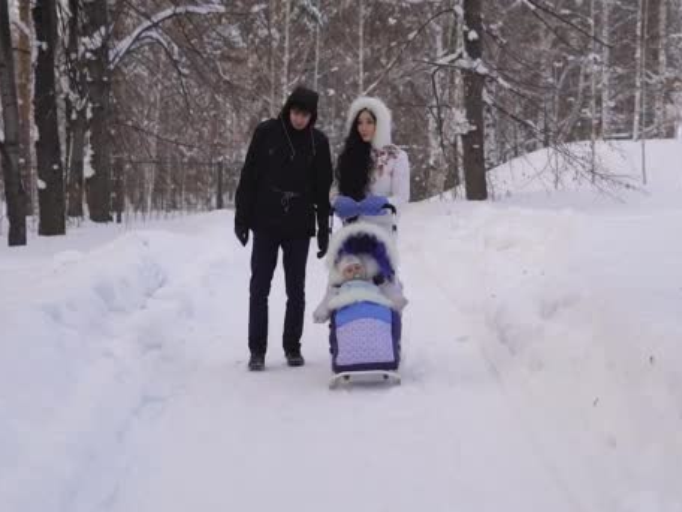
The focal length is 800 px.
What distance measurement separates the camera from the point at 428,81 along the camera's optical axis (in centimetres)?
2685

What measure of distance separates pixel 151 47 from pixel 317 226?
15174mm

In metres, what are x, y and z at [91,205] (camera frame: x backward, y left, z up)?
(-18.23, 5.61, 1.13)

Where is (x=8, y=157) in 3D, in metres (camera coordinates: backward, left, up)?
(-12.64, 5.18, 1.53)

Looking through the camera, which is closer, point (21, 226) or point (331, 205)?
point (331, 205)

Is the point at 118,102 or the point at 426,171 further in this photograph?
the point at 426,171

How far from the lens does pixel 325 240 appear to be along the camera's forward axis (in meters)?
6.47

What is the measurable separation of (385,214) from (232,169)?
21.6m

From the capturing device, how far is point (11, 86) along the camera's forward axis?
500 inches

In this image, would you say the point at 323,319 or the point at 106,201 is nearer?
the point at 323,319

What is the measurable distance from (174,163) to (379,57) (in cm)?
698

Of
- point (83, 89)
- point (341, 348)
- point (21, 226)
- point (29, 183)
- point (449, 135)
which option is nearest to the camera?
point (341, 348)

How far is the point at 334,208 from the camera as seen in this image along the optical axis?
6126 millimetres

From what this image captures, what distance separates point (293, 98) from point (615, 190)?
1245cm

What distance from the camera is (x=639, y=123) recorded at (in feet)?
92.8

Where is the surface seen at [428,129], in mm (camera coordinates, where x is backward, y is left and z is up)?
(-24465, -2705, 3904)

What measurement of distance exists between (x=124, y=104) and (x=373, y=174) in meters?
17.7

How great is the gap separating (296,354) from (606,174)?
1052cm

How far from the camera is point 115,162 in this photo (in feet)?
72.7

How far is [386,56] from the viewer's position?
24929mm

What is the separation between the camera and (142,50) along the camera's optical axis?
2091 cm

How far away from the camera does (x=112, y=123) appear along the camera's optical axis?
65.6 ft

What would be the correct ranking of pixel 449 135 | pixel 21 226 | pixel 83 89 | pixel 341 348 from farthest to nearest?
pixel 449 135
pixel 83 89
pixel 21 226
pixel 341 348
